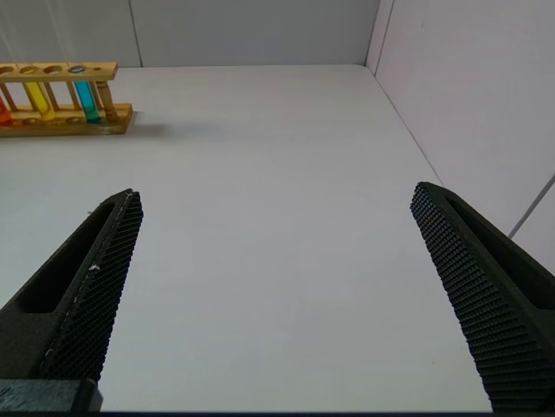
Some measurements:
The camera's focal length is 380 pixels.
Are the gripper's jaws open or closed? The gripper's jaws are wide open.
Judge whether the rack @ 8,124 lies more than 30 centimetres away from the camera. Yes
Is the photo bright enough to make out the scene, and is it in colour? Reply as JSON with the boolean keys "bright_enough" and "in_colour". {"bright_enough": true, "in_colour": true}
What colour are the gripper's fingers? Black
